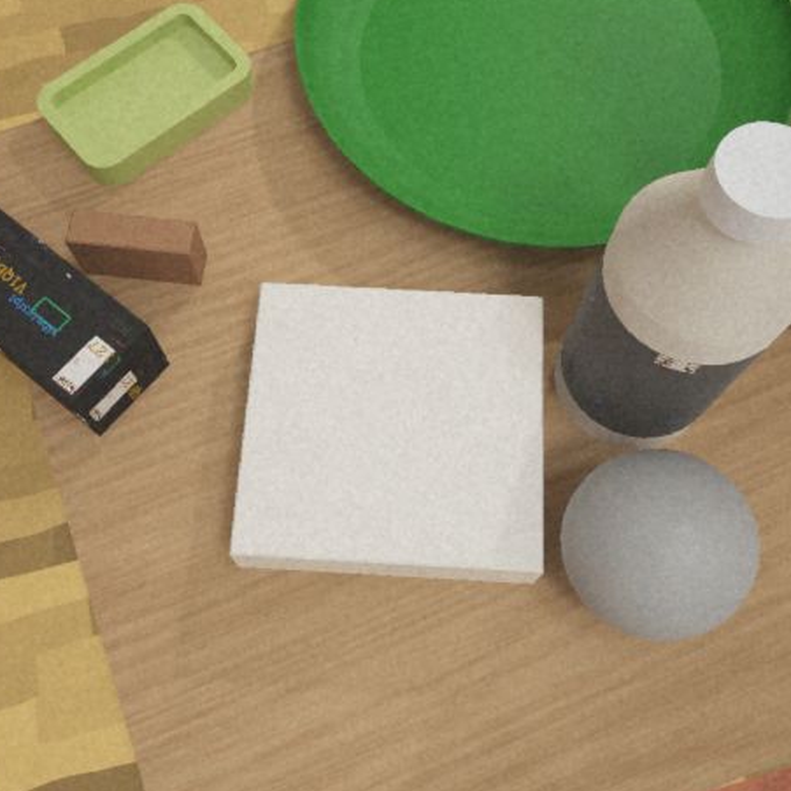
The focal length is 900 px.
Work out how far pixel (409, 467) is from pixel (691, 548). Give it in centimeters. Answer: 10.3
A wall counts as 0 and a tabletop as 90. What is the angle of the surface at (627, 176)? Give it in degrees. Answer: 90
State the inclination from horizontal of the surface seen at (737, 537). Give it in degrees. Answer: 33
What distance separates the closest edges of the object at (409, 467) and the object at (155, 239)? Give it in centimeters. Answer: 3.2
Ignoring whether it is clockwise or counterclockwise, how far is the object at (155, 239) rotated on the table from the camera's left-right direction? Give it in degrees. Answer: 6
